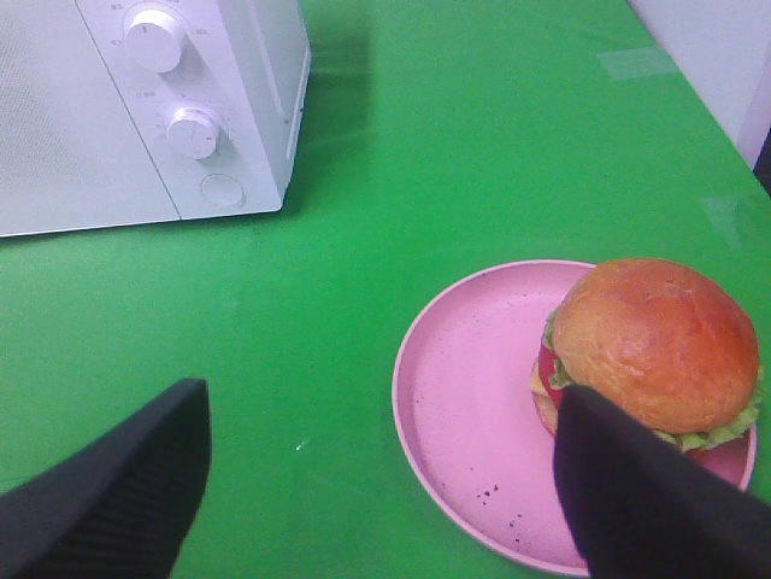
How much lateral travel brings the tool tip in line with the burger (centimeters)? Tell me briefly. I'd say 13 cm to the right.
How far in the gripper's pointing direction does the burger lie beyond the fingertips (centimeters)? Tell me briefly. 16 cm from the fingertips.
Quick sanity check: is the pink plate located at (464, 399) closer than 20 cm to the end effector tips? Nope.
